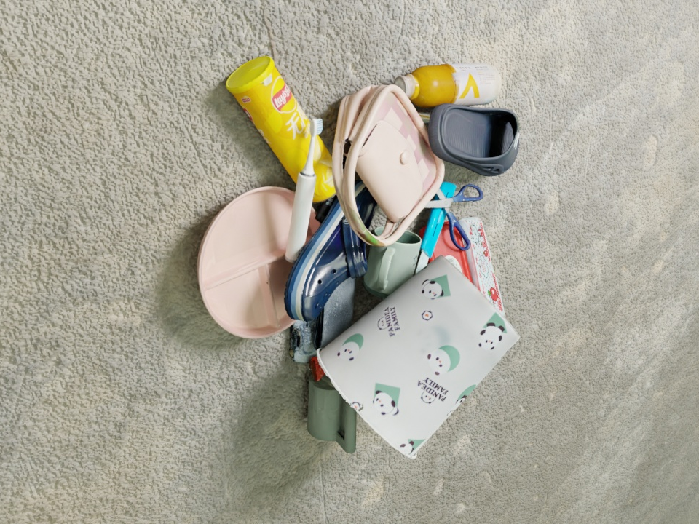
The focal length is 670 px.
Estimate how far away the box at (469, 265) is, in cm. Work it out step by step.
Edges: (478, 217), (503, 314)
True span across the line of sight ≈ 18.2 cm
Span in pixels = √((503 - 478)² + (314 - 217)²) = 100 px
Depth = focal length × true span / span in pixels = 670 × 18.2 / 100 = 121.9 cm
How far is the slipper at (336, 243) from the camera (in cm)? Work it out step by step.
Edges: (372, 197), (293, 319)
True span across the line of sight ≈ 22.1 cm
Span in pixels = √((372 - 293)² + (319 - 197)²) = 145 px
Depth = focal length × true span / span in pixels = 670 × 22.1 / 145 = 102.1 cm
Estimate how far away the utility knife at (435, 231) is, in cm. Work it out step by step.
Edges: (449, 182), (416, 272)
True span across the line of sight ≈ 16.7 cm
Span in pixels = √((449 - 416)² + (272 - 182)²) = 96 px
Depth = focal length × true span / span in pixels = 670 × 16.7 / 96 = 116.6 cm
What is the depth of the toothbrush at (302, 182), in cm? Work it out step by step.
Edges: (316, 117), (293, 262)
True span across the line of sight ≈ 20.9 cm
Span in pixels = √((316 - 293)² + (262 - 117)²) = 147 px
Depth = focal length × true span / span in pixels = 670 × 20.9 / 147 = 95.3 cm
